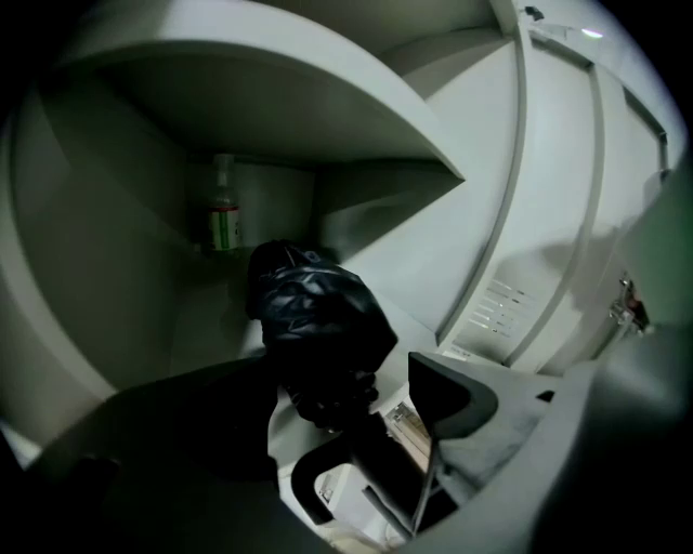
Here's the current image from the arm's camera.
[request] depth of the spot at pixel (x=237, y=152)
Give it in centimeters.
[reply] 22.8 cm
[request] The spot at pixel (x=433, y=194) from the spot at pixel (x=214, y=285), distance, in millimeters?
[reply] 323 mm
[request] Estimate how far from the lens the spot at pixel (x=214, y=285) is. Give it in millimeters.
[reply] 199 mm
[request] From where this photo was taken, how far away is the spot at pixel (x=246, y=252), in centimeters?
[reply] 31.8 cm
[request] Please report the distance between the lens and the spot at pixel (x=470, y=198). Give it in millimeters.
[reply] 146 mm
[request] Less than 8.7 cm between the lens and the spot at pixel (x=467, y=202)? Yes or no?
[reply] no
